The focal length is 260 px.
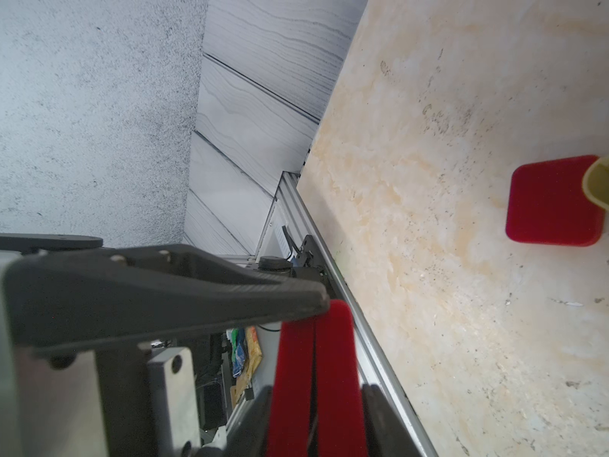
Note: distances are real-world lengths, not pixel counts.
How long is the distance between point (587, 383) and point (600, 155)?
154mm

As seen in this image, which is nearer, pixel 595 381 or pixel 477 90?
pixel 595 381

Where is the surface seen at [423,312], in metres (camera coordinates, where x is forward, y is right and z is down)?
(0.289, 0.142, 0.094)

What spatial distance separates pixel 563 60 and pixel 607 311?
183 mm

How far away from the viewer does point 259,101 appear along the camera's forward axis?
1.835 ft

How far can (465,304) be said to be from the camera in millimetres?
247

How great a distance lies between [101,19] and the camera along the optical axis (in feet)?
1.66

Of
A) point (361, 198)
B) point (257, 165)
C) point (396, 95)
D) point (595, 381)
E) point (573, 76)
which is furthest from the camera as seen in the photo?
point (257, 165)

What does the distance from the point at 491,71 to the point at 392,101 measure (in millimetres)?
132

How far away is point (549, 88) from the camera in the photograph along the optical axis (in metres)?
0.20

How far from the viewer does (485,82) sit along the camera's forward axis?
0.25 meters

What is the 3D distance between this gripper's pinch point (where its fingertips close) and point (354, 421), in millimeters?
29

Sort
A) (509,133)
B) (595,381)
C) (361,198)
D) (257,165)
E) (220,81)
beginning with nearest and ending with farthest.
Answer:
(595,381)
(509,133)
(361,198)
(220,81)
(257,165)

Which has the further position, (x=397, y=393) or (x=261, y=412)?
(x=397, y=393)

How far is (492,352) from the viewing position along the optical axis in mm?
222

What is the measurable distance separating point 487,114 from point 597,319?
0.609 feet

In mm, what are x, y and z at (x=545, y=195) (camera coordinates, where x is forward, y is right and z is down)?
(184, 184, -24)

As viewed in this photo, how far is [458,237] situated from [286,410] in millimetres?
259

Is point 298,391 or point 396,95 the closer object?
point 298,391

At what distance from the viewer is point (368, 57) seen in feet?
1.39

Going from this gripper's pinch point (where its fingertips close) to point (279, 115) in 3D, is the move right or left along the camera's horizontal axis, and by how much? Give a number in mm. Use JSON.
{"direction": "left", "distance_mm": 59}

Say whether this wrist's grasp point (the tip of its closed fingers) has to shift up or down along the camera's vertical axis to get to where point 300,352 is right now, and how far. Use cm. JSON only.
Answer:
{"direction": "up", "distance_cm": 2.1}

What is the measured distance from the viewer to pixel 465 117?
26.6cm

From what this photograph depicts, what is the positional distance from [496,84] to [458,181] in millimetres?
89

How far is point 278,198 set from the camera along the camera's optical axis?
676mm

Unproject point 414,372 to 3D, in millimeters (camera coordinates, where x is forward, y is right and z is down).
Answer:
(292, 134, 162)

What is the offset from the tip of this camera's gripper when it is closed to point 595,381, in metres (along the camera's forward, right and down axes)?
(0.071, 0.201, 0.045)
